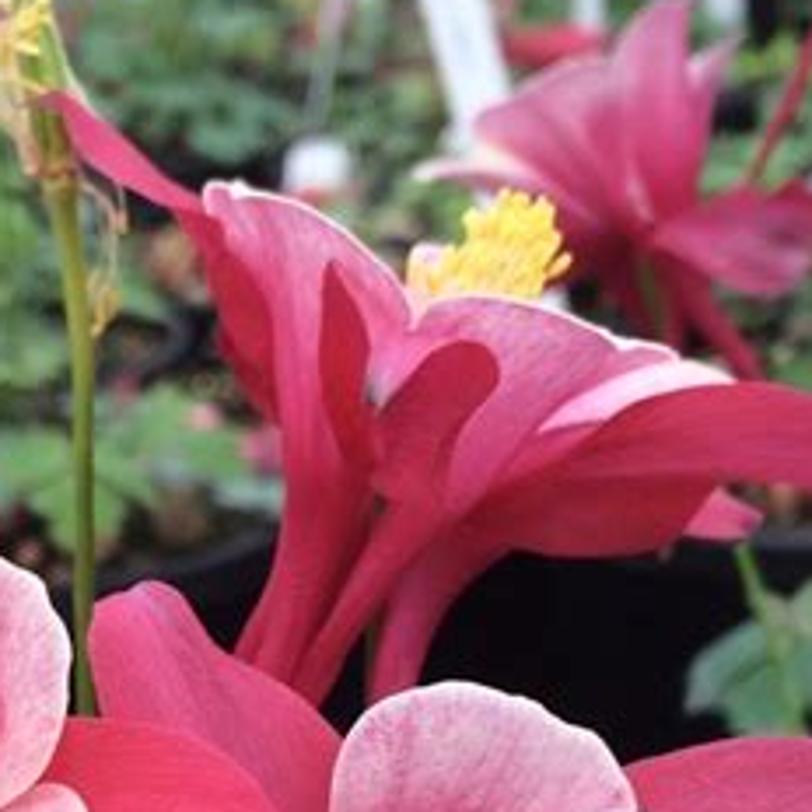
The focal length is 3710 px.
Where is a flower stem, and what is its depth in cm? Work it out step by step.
Pixel: (82, 425)
Edge pixels: (61, 124), (89, 712)
Apparent size = sqrt((89 - 61)**2 + (712 - 124)**2) = 589 px
Physical size ~ 5.3 cm
Distance from the camera = focal length * physical size / apparent size = 3710 * 5.3 / 589 = 33.4 cm
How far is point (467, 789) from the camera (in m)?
0.30
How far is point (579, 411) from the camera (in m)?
0.32
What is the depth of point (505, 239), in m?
0.35
